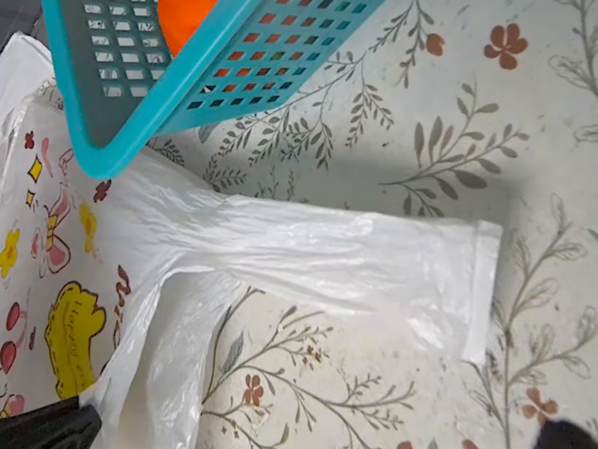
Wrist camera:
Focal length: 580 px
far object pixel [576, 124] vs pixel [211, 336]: pixel [211, 336]
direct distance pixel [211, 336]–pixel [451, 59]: 18.9 centimetres
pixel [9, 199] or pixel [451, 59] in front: pixel [451, 59]
